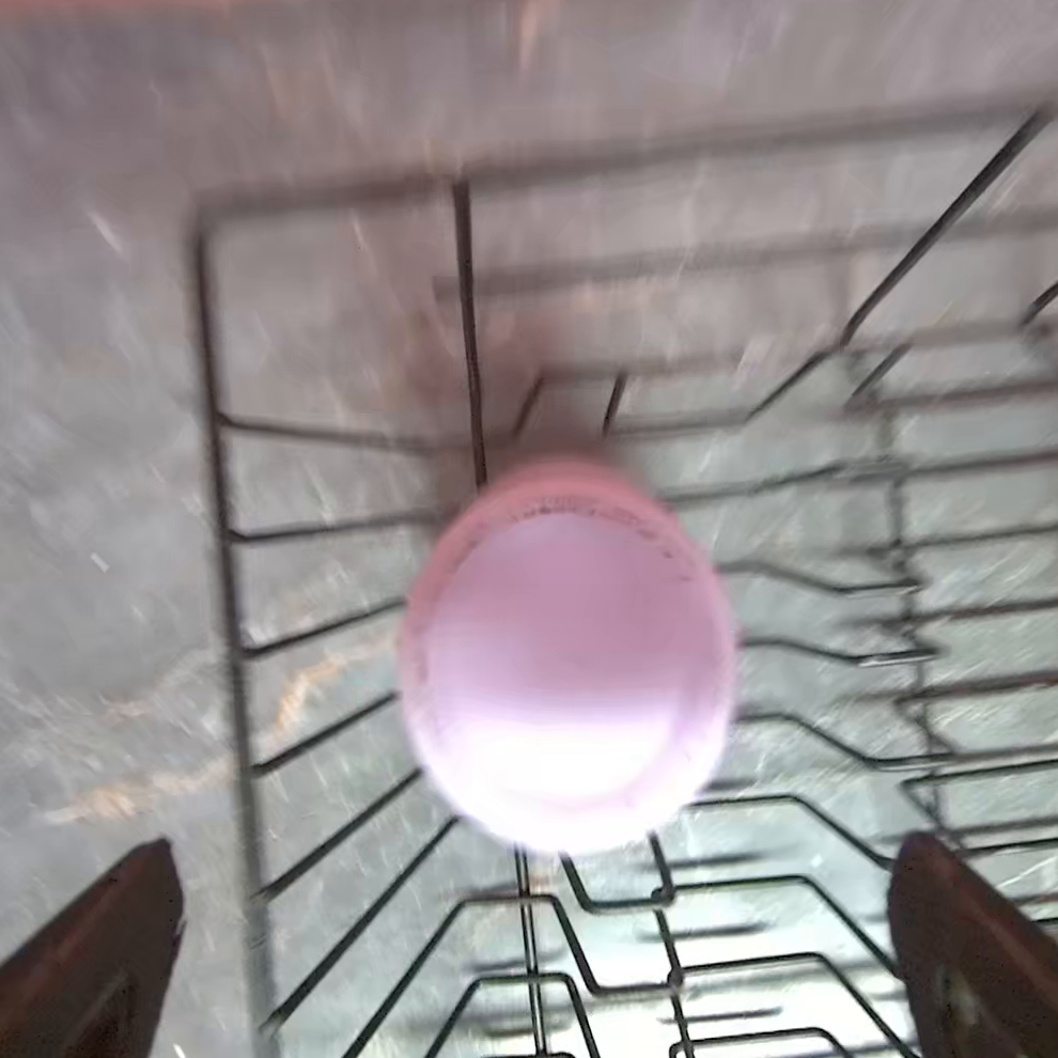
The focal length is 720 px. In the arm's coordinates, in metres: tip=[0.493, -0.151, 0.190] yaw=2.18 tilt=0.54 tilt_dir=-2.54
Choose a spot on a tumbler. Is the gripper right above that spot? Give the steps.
Tumbler: at (565, 673)
Going straight down, the gripper lands at: (533, 786)
Offset right in the image ≈ 0.005 m
Offset up in the image ≈ 0.018 m
Image right, in the arm's axes = (cos(yaw), sin(yaw)) = (cos(2.18), sin(2.18)) = (-0.572, 0.820)
Image up, in the arm's axes = (-sin(yaw), cos(yaw)) = (-0.820, -0.572)
Move = offset right × image right + offset up × image up = 0.005 × (-0.572, 0.820) + 0.018 × (-0.820, -0.572) = (-0.018, -0.006) m
New position = tip + move = (0.493, -0.151) + (-0.018, -0.006) = (0.475, -0.157) m
Length of the move = √((-0.018)² + (-0.006)²) = 0.019 m
Lined up (within 0.02 m)? 0.019 < 0.02, so yes
